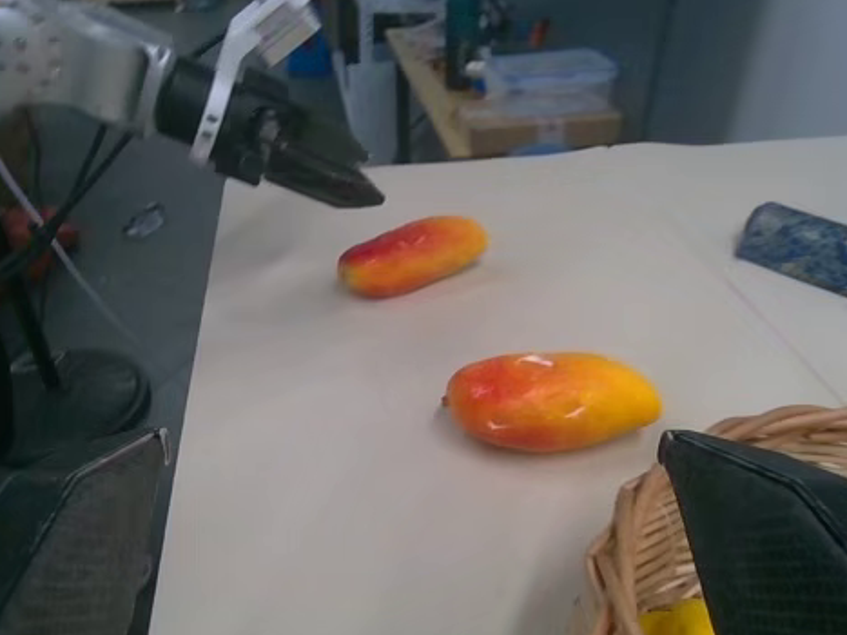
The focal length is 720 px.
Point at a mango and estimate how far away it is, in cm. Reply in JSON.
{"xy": [539, 403], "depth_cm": 35.7}
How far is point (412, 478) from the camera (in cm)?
37.0
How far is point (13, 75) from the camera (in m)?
0.373
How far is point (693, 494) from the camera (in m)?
0.095
